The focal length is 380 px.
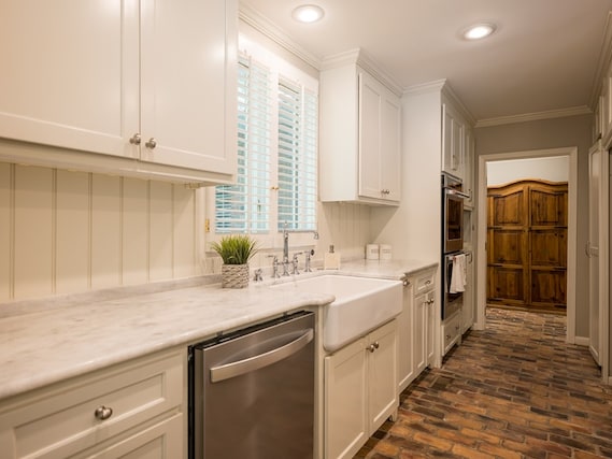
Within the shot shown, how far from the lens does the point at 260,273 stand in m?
2.16

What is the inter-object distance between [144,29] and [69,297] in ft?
3.31

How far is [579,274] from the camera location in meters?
4.13

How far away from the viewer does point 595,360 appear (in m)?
3.55

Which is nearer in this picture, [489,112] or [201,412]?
[201,412]

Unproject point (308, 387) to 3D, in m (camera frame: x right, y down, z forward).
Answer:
(0.01, 0.66, 1.56)

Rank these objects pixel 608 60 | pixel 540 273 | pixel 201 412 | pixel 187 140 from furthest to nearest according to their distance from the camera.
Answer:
pixel 540 273
pixel 608 60
pixel 187 140
pixel 201 412

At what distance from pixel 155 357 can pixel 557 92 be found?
13.6 ft

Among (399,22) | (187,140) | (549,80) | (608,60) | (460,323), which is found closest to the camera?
(187,140)

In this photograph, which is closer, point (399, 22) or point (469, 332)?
point (399, 22)

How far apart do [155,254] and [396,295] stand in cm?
135

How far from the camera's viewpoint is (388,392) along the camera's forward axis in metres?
2.25

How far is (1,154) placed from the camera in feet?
3.27

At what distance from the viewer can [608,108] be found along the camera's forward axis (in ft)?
9.11

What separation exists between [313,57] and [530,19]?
1.37m

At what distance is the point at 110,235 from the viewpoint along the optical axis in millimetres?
1507

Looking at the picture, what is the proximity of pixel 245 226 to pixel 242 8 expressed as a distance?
123 cm

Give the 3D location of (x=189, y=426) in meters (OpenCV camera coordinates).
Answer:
(-0.35, 0.59, 1.12)

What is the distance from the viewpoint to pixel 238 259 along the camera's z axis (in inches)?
74.3

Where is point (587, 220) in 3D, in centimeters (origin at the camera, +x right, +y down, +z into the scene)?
(295, -9, 406)

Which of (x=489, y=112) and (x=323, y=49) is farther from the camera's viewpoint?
(x=489, y=112)

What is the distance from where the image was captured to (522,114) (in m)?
4.31

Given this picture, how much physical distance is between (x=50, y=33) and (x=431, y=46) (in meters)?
2.38
